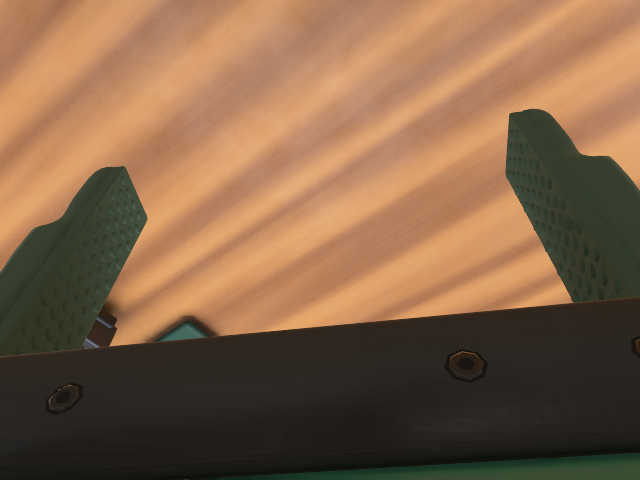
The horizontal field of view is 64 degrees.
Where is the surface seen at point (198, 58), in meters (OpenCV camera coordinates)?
(-0.071, -0.106, 0.298)

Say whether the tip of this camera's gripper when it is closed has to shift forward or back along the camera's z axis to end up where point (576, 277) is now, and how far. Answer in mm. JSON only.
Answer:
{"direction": "back", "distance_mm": 49}

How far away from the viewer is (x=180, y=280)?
1.324ft

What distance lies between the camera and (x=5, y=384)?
0.069 metres

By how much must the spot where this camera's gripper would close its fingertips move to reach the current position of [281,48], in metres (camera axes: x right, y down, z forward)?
(-0.020, -0.090, 0.142)

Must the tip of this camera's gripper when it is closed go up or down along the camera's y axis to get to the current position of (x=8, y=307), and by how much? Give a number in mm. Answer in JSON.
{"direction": "down", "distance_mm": 35}

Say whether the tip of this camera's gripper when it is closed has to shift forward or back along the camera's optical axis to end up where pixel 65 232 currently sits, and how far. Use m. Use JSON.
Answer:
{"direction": "back", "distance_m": 0.027}

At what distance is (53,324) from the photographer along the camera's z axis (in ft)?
0.365

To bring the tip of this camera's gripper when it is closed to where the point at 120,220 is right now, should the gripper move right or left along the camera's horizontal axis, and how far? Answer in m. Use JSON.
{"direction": "left", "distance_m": 0.055}

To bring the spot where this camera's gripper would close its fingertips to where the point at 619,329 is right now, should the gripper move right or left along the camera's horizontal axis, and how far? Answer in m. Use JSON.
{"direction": "right", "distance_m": 0.037}

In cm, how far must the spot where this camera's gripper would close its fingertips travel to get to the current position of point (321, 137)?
18.1

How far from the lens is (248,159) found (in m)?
0.337

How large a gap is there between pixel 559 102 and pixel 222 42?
0.671 ft

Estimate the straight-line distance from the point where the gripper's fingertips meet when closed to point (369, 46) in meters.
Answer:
0.169

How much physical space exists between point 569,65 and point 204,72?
0.214 m

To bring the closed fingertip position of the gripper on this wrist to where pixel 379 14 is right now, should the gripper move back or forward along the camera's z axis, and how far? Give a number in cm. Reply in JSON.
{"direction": "forward", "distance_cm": 13.0}

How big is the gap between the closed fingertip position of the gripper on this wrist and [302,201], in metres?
0.205

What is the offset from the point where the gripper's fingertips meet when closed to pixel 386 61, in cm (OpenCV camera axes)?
(4.1, -8.3, 14.5)

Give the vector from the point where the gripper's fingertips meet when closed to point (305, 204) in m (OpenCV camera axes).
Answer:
(-0.008, -0.004, 0.206)

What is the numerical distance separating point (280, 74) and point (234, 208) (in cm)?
10.3
